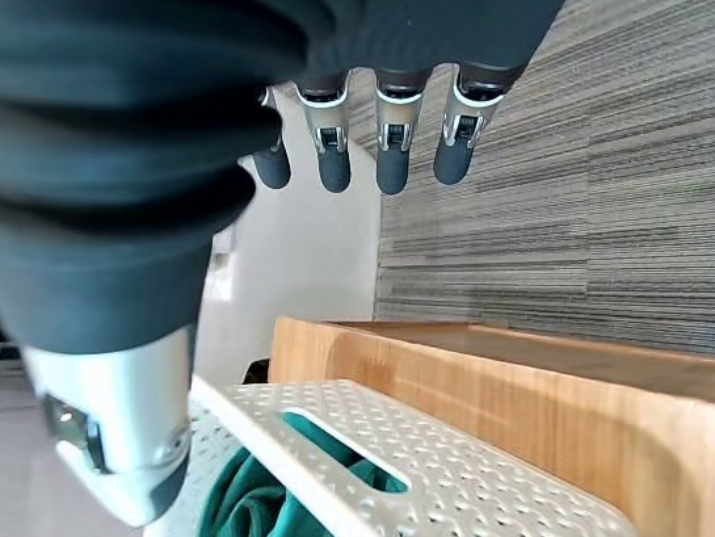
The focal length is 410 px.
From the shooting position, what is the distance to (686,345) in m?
0.50

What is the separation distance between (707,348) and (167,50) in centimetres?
62.5

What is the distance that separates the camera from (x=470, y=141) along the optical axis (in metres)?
0.15

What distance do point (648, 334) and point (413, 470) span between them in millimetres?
492

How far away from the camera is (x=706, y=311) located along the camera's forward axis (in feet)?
1.59

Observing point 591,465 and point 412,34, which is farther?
point 591,465

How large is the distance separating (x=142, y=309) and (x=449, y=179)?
0.445 feet

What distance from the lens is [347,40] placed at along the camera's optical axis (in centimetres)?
6.7

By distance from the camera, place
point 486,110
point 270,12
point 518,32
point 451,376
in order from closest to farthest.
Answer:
point 270,12 → point 518,32 → point 486,110 → point 451,376

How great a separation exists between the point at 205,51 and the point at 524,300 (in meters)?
0.68

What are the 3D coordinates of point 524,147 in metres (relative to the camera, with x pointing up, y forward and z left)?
(0.199, 0.684, -0.273)

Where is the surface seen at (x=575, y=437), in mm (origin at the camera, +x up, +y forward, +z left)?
(-87, 210, -111)

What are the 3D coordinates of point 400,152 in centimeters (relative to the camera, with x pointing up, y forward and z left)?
(4.5, 16.3, -1.7)

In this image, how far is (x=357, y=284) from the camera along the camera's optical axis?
877 mm

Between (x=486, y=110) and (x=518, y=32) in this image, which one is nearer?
(x=518, y=32)

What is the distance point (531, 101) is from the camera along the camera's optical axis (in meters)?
0.68

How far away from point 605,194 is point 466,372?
45.9 cm

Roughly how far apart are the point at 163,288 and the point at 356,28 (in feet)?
0.16

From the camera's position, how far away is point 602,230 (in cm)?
58.1

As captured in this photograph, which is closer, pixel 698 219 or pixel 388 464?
pixel 388 464

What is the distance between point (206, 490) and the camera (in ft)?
0.97

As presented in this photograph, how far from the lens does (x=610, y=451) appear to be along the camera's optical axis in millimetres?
198

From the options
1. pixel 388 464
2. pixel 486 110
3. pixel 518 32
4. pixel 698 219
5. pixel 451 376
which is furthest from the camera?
pixel 698 219
